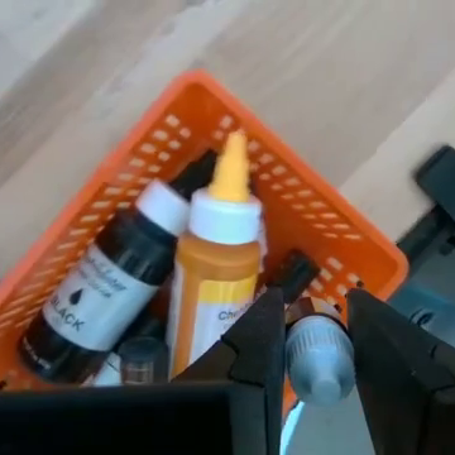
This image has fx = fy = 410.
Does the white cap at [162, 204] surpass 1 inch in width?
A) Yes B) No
B)
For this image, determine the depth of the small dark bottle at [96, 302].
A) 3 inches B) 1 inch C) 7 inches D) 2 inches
C)
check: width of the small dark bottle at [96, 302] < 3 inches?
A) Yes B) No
A)
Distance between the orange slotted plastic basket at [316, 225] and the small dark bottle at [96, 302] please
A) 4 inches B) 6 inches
A)
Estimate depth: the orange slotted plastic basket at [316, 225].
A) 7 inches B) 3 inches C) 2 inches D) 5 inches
A)
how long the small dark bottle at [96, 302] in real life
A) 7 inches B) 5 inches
B)
